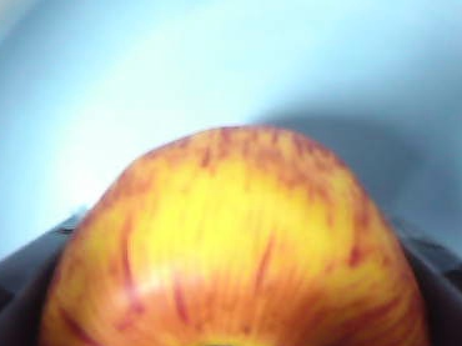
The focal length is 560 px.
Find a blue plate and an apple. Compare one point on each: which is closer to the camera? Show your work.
Blue plate: at (383, 10), depth ~ 14.9 cm
Apple: at (237, 251), depth ~ 7.9 cm
Compare the depths: 7.9 < 14.9
Answer: apple
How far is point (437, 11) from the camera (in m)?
0.145
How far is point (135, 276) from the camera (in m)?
0.079
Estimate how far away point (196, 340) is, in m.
0.078
